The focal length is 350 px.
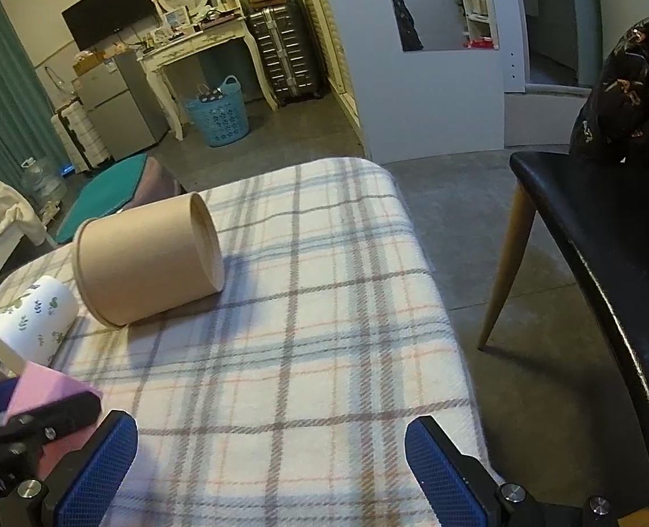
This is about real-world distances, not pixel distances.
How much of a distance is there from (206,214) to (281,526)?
0.216 m

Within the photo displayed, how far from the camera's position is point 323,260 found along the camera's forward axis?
0.249 metres

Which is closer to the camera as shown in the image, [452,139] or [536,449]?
[536,449]

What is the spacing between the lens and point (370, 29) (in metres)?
1.006

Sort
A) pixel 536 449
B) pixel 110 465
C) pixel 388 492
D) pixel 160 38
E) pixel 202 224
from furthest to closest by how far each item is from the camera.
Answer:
1. pixel 160 38
2. pixel 536 449
3. pixel 202 224
4. pixel 388 492
5. pixel 110 465

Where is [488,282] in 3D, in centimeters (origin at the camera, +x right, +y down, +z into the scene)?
(43.6, 3.6, 86.8)

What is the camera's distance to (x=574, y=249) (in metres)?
0.303

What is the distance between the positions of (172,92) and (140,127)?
0.354m

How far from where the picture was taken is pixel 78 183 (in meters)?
2.353

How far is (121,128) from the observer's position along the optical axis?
87.11 inches

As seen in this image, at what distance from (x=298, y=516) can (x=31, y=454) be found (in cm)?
11.7

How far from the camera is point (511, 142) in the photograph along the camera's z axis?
1322 mm

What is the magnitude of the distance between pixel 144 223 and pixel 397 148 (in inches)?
50.08

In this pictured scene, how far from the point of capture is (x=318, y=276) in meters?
0.238

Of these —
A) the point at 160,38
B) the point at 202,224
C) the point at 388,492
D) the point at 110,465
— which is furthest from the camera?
the point at 160,38

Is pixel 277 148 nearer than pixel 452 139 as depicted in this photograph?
No

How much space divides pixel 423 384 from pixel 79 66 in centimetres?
286.4

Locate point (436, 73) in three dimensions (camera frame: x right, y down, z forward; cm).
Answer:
(42.6, -70.2, 111.6)

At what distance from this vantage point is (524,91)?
117.1 centimetres

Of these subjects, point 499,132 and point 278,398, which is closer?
point 278,398

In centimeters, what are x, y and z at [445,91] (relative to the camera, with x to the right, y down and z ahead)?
(46.6, -65.2, 116.5)

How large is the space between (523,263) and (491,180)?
17.23 inches

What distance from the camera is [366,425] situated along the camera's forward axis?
156mm
